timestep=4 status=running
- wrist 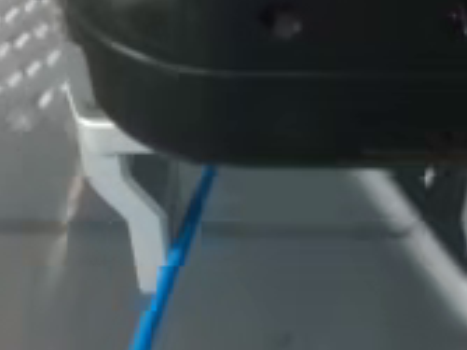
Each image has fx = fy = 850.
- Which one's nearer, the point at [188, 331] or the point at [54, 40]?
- the point at [188, 331]
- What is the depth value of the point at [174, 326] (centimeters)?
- 24.8 centimetres
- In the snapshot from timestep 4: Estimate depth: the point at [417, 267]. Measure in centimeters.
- 32.1 centimetres
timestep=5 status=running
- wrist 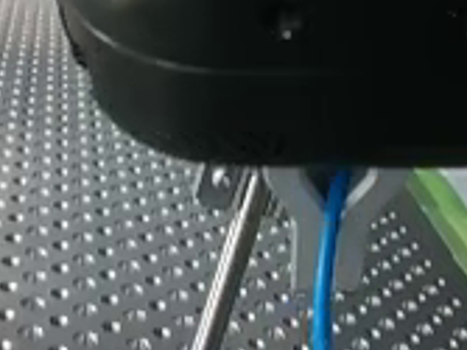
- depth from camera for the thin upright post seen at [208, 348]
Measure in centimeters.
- 22.9 centimetres
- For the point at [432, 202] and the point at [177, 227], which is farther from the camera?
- the point at [432, 202]
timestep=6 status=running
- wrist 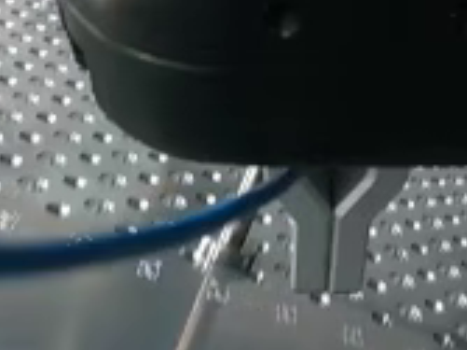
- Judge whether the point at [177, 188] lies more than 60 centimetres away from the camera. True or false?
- false
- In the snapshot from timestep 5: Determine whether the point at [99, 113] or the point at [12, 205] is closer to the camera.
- the point at [12, 205]
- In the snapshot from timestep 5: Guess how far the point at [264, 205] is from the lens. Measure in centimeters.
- 21.4 centimetres
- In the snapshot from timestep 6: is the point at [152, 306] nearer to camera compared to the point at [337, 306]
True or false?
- true
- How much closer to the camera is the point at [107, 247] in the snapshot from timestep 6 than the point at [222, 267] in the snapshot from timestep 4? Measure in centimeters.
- 5.9 centimetres
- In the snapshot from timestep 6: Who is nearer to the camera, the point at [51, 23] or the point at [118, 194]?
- the point at [118, 194]
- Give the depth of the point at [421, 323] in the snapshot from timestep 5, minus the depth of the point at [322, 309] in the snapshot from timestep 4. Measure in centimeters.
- 12.1 centimetres
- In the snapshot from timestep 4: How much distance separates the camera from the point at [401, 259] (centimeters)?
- 32.2 centimetres
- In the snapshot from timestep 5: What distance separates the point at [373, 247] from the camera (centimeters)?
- 46.8 centimetres
